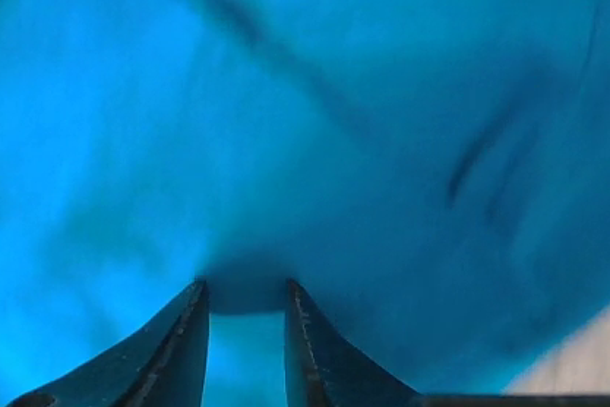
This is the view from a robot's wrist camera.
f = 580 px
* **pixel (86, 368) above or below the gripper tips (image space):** below
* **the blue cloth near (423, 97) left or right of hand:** right
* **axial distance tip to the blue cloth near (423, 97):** 2 cm
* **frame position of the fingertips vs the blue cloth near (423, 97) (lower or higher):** lower
